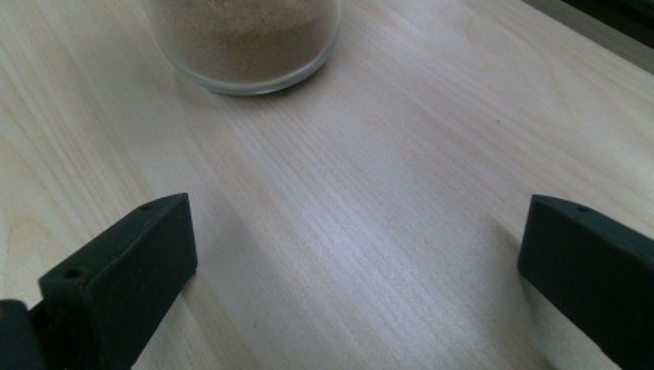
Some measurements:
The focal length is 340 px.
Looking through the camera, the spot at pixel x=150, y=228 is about 76 mm away.
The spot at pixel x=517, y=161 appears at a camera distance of 156 mm.
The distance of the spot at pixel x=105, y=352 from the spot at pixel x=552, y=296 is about 106 mm.
